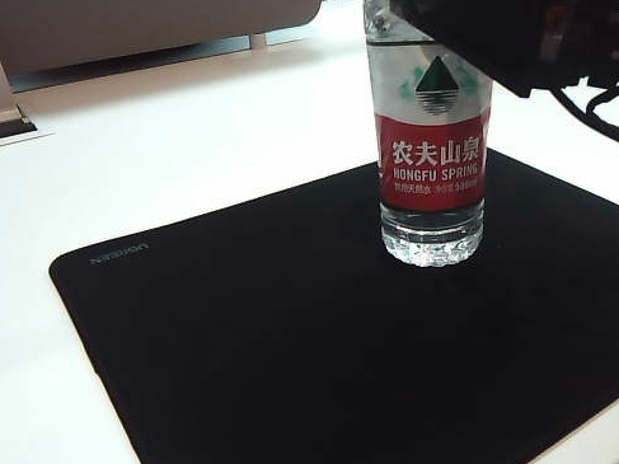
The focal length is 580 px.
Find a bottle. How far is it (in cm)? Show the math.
Position in the image: (431, 94)
Edges: (377, 127), (487, 118)
Apparent span = √((487 − 377)² + (127 − 118)²) = 110 px
Actual span ≈ 5.8 cm
Distance = focal length × actual span / apparent span = 580 × 5.8 / 110 = 30.6 cm
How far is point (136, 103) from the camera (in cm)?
61.7
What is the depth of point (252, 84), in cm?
66.8
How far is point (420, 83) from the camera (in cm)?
28.2
